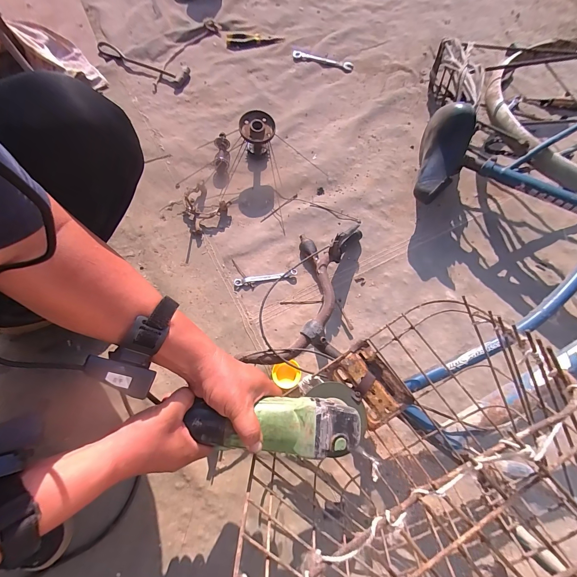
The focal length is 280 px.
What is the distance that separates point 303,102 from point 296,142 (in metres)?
0.176

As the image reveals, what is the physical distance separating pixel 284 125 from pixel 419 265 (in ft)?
1.766

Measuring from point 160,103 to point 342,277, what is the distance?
2.438ft

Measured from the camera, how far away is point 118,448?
28.5cm

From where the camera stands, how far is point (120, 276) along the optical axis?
0.291 metres

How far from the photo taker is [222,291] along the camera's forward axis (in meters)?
0.613

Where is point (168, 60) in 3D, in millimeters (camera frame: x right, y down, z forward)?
(-385, -733, 896)

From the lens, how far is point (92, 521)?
0.445 m

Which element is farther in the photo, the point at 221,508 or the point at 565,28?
the point at 565,28

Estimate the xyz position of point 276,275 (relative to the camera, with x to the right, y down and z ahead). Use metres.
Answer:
(-0.027, -0.030, 0.627)

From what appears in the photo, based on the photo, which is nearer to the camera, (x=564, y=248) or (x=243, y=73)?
(x=564, y=248)

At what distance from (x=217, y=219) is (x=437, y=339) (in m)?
0.569

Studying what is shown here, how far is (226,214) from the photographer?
69.0 centimetres

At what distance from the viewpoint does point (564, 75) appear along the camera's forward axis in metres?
0.881

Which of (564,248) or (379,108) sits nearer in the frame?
(564,248)

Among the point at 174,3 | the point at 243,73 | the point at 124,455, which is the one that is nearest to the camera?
the point at 124,455

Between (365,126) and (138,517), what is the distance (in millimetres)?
1008

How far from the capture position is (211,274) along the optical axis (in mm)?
625

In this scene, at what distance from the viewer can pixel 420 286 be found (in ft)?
2.081

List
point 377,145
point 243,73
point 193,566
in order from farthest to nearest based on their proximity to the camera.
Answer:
1. point 243,73
2. point 377,145
3. point 193,566

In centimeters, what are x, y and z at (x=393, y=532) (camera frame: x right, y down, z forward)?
(7.3, 16.8, 19.2)

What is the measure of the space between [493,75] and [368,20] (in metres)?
0.535

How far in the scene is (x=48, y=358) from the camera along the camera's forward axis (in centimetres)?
53.7
